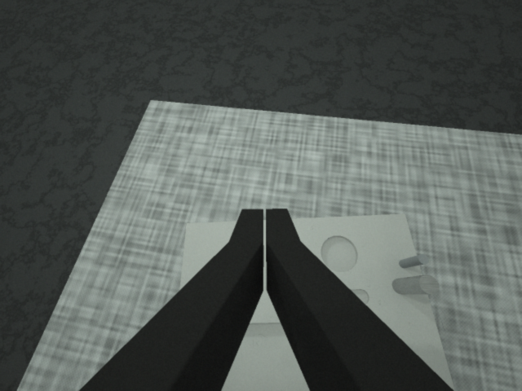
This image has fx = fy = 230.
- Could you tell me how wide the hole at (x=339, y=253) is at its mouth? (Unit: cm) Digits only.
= 3.3
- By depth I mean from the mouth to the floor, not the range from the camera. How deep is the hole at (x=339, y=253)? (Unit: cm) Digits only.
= 0.5
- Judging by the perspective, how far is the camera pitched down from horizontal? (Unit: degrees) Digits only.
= 67
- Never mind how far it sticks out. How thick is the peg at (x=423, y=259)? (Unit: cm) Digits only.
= 0.8
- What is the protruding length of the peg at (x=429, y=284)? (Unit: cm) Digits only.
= 4.2
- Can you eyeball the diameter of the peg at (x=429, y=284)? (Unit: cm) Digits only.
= 1.3
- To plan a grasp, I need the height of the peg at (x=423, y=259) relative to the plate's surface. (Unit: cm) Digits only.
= 3.2
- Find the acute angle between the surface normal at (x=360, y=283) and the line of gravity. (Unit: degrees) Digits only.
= 0
